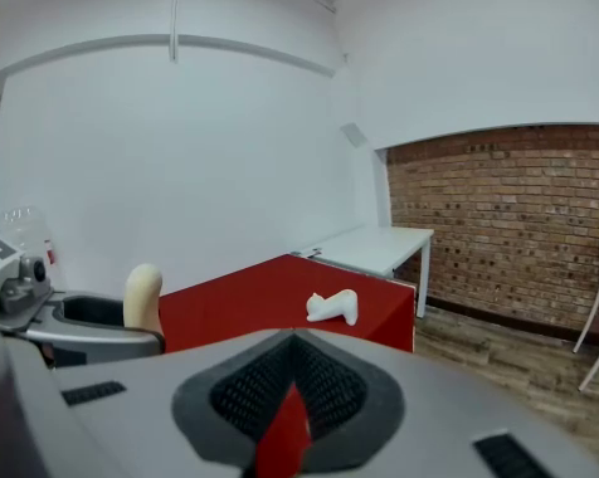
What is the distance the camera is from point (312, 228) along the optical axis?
53.41 inches

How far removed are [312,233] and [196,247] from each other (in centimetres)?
77.8

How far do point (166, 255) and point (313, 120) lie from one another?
1335 mm

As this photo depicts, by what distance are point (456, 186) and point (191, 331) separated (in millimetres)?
1827

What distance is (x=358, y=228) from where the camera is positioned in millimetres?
1628

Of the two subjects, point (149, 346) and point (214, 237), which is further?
point (214, 237)

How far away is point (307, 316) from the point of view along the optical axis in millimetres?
588

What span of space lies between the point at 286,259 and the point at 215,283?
0.429 m

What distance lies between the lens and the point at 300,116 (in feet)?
3.972

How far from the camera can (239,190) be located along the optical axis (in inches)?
40.19

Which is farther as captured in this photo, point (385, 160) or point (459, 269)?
point (385, 160)

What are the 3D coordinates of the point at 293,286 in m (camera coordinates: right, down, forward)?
(-0.023, 0.203, 0.803)

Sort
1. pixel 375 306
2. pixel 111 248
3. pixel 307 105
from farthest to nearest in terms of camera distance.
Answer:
pixel 307 105, pixel 111 248, pixel 375 306

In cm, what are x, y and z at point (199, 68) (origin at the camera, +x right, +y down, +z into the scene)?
(-56.3, -98.4, 77.9)

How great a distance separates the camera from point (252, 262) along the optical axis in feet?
3.628

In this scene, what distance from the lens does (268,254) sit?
1.167m

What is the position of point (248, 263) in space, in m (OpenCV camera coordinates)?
(-0.301, 0.147, 1.094)

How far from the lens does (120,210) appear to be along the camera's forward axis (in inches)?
26.51

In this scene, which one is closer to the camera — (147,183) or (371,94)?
(147,183)

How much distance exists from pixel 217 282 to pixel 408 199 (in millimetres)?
1623

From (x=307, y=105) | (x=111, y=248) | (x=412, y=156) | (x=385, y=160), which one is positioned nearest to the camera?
(x=111, y=248)

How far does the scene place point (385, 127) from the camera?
4.452ft

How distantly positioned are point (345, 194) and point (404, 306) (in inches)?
44.15
